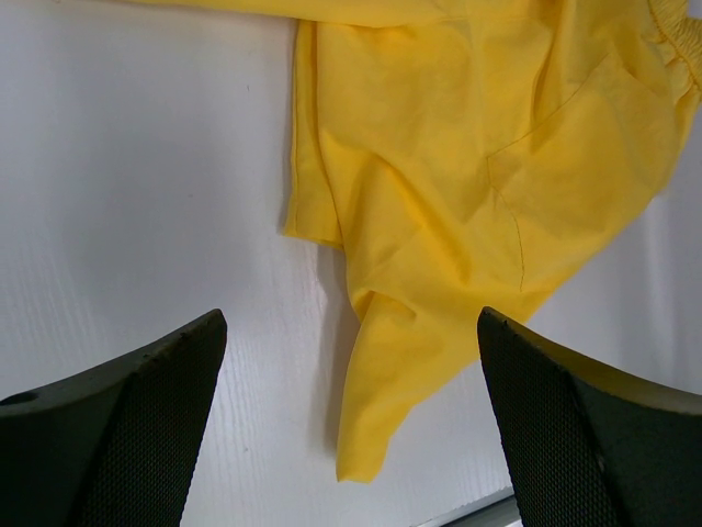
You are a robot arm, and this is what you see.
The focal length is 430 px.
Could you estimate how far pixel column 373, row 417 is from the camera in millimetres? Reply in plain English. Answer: It's 276 millimeters away.
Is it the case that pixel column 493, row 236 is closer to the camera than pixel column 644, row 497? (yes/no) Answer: no
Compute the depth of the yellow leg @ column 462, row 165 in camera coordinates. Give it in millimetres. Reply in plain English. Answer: 287 millimeters or so.
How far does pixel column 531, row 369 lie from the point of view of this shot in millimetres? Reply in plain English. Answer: Maybe 103 millimeters.
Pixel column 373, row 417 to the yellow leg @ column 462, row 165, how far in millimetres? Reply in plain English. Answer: ~177 millimeters
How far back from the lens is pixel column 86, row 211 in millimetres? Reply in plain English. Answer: 225 millimeters.
